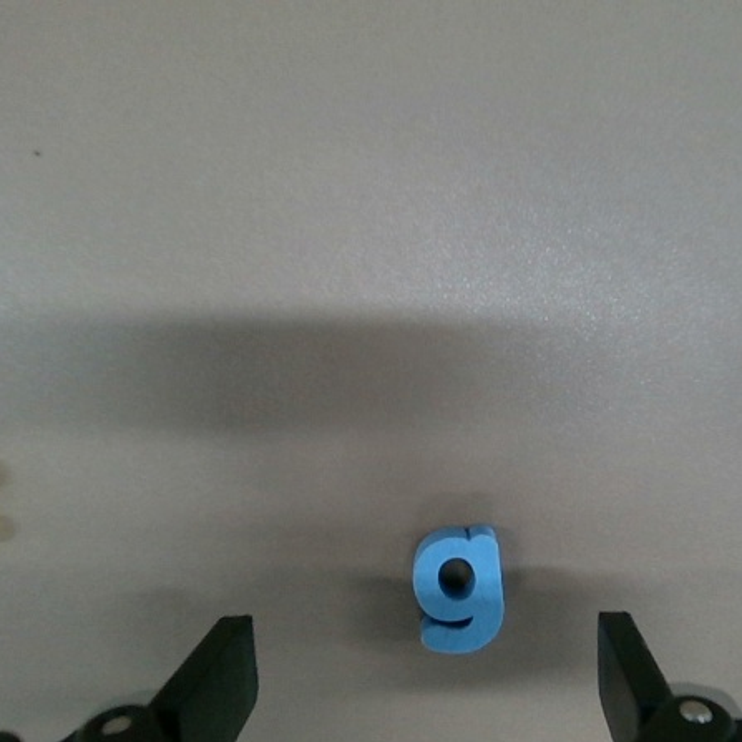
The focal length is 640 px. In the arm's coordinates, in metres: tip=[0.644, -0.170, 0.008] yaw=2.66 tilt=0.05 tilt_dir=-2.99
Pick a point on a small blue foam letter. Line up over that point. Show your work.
Small blue foam letter: at (455, 563)
Spot straight below the gripper: (426, 622)
Error right in the image ~ 0.007 m
Error up in the image ~ 0.014 m
Image right, in the arm's axes = (cos(yaw), sin(yaw)) = (cos(2.66), sin(2.66)) = (-0.886, 0.463)
Image up, in the arm's axes = (-sin(yaw), cos(yaw)) = (-0.463, -0.886)
Move = error right * image right + error up * image up = 0.007 * (-0.886, 0.463) + 0.014 * (-0.463, -0.886) = (-0.013, -0.009) m
Target = tip + move = (0.644, -0.170) + (-0.013, -0.009) = (0.631, -0.179) m
Distance to move = sqrt((-0.013)**2 + (-0.009)**2) = 0.016 m
Lined up before moving (within 0.02 m)? 0.016 < 0.02, so yes
